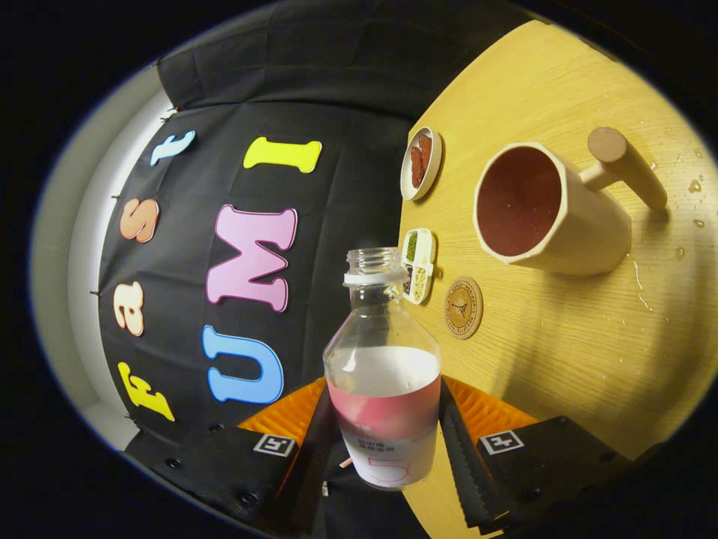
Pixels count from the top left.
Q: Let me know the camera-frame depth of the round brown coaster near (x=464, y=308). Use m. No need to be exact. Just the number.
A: 0.32
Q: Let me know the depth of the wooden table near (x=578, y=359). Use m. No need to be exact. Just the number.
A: 0.13
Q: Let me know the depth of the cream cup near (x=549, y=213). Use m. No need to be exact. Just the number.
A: 0.16
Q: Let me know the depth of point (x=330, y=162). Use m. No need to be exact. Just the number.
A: 0.79
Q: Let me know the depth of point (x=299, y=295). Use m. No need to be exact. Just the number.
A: 0.72
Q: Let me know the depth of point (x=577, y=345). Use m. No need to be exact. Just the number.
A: 0.14
